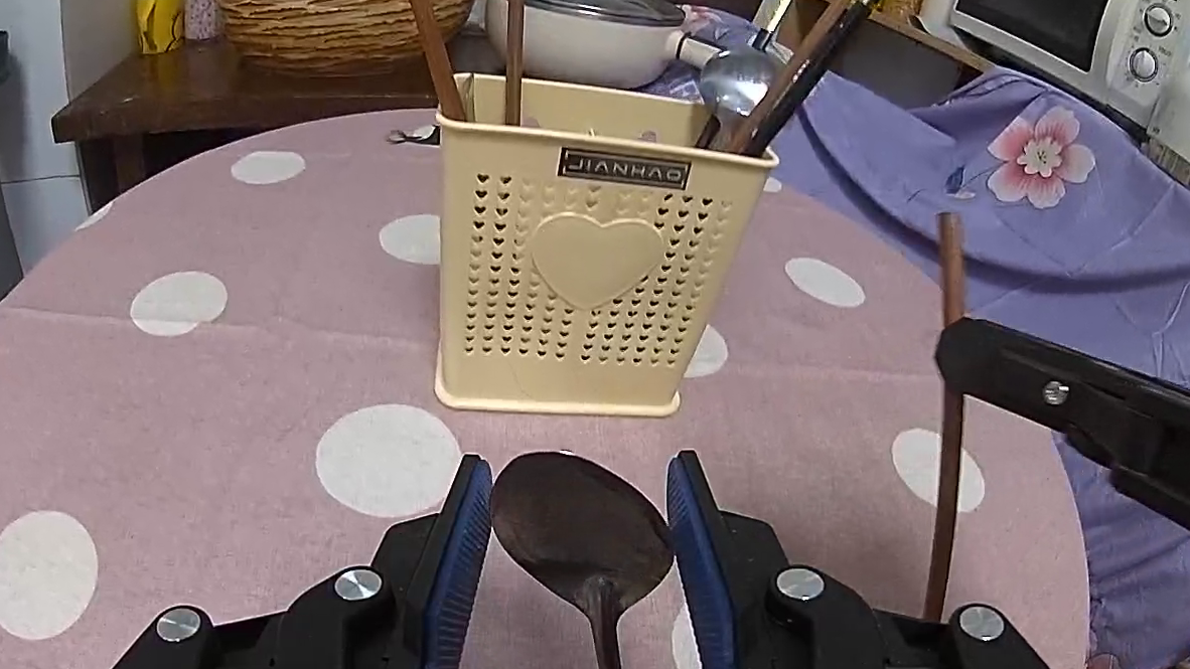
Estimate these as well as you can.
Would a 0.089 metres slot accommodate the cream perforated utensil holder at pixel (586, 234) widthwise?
No

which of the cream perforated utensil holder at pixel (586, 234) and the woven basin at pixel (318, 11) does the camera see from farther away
The woven basin

